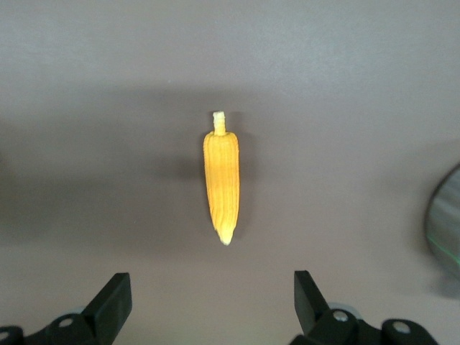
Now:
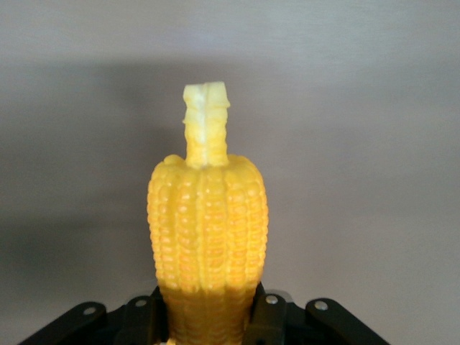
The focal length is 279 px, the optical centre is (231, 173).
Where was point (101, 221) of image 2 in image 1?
[110, 179]
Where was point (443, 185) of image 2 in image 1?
[313, 169]
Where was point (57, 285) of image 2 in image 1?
[80, 221]
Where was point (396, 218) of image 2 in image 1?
[287, 190]
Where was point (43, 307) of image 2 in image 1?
[70, 236]
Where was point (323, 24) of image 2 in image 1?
[232, 74]
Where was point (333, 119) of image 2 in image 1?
[242, 125]
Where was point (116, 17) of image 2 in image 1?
[125, 66]
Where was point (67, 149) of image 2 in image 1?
[94, 135]
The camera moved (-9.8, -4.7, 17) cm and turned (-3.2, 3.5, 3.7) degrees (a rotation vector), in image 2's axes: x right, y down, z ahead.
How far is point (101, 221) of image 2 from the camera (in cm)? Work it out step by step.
Same point in image 1: (110, 179)
Lens distortion: small
With the camera's turn undone = (110, 179) rotated by (3.2, -3.5, -3.7) degrees = (89, 172)
Disparity in y = 172 - 221 = -49 px
Pixels from centre = 172 - 173 = -1 px
Depth = (focal length * move down - pixels from centre * move ahead) / disparity = (279 * (-4.7) - (-1) * 17) / (-49) = (-1311.3 - (-17)) / (-49) = -1294.3 / (-49) = 26.4 cm
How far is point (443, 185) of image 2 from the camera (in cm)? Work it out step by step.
Same point in image 1: (313, 169)
Lens distortion: small
With the camera's turn undone = (313, 169) rotated by (3.2, -3.5, -3.7) degrees = (294, 149)
Disparity in x = 294 - 443 = -149 px
Pixels from centre = 294 - 231 = 63 px
Depth = (focal length * move right - pixels from centre * move ahead) / disparity = (279 * (-9.8) - 63 * 17) / (-149) = (-2734.2 - 1071) / (-149) = -3805.2 / (-149) = 25.5 cm
